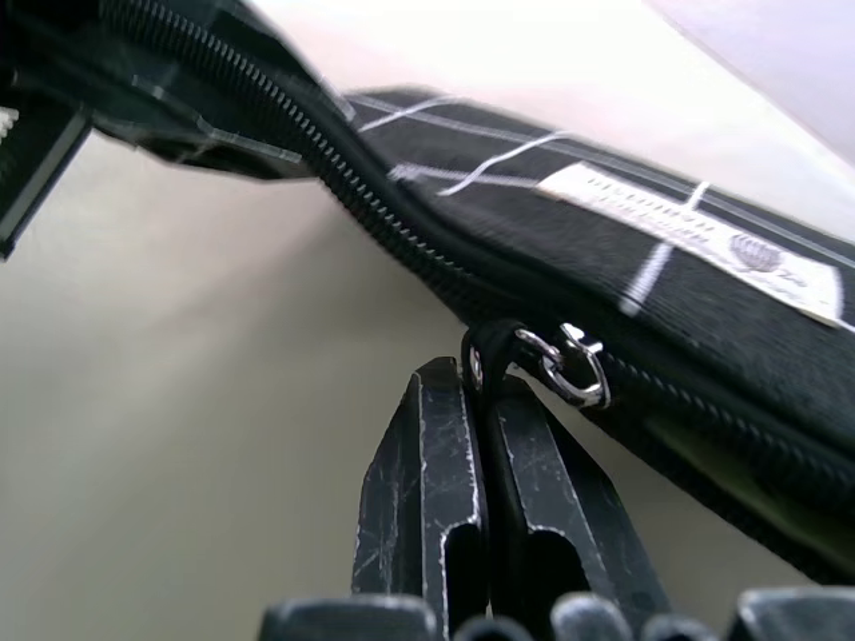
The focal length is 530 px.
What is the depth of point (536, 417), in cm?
7.6
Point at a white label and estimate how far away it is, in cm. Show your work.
Location: (806, 283)
Edge pixels: (561, 170), (842, 301)
Span in the image = √((842 - 561)² + (301 - 170)²) = 310 px
True span ≈ 5.7 cm
Depth = focal length · true span / span in the image = 530 · 5.7 / 310 = 9.7 cm
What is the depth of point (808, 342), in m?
0.086
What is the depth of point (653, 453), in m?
0.074
